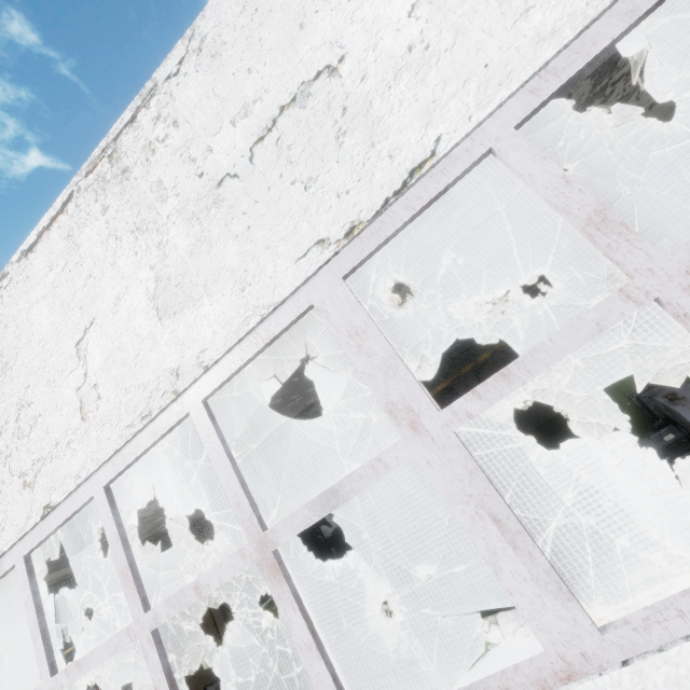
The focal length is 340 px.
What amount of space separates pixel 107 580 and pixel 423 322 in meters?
17.1

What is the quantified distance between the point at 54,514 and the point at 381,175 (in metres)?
4.04

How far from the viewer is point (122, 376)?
2.96 metres

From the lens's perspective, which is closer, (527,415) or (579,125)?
(579,125)

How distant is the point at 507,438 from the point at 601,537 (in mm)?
10626

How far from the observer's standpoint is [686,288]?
158 centimetres

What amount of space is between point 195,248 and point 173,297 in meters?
0.44

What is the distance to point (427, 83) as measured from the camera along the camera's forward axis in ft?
7.11

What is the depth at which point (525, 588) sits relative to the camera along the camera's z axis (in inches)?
66.6

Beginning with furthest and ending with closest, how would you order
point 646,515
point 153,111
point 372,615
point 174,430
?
point 372,615 > point 646,515 > point 153,111 > point 174,430

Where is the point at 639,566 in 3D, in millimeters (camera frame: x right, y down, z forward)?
(5228, 3928, 6117)

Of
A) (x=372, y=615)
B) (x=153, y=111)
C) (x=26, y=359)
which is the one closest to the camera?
(x=153, y=111)

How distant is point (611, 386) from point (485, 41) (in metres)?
8.73

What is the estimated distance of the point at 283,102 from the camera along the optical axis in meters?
2.61

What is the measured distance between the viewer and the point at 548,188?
1860 mm

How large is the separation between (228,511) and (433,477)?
23.7m

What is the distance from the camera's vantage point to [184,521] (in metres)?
17.9

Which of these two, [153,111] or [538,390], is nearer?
[153,111]

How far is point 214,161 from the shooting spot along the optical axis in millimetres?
2832

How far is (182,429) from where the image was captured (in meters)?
8.01

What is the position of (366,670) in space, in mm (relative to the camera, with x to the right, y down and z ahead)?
(527, 8148, 8648)

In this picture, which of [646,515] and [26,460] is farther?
[646,515]

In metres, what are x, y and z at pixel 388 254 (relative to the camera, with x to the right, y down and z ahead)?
(0.84, -1.72, 6.60)
